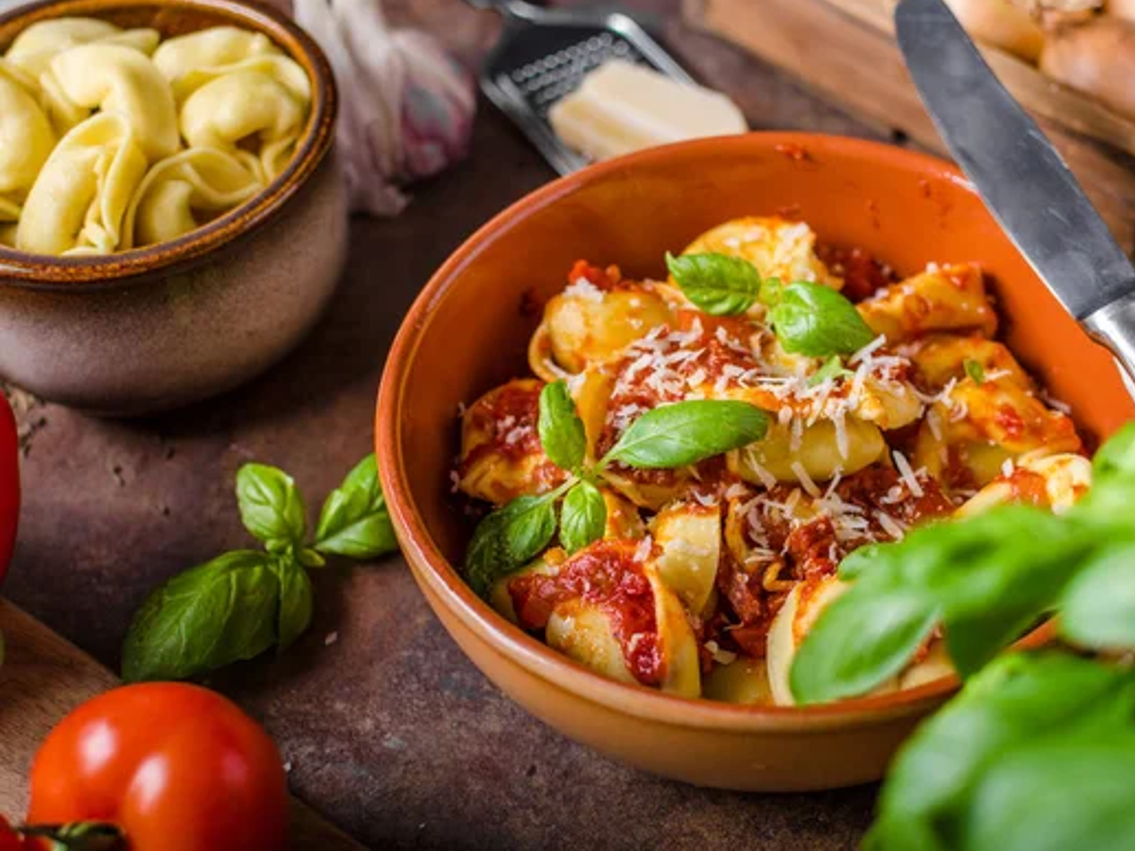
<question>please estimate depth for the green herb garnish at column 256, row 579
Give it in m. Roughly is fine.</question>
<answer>0.55 metres, roughly.</answer>
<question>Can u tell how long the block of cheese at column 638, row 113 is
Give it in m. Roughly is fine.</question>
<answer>About 0.06 metres.</answer>
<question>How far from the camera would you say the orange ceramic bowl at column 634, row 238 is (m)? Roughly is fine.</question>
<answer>Roughly 0.59 metres.</answer>
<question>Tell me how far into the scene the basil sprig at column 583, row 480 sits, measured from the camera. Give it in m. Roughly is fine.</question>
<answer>0.51 metres, roughly.</answer>
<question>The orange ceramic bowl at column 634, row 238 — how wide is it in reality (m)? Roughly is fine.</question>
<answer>Somewhere near 0.19 metres.</answer>
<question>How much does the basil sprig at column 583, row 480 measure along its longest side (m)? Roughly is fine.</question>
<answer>My estimate is 0.08 metres.</answer>
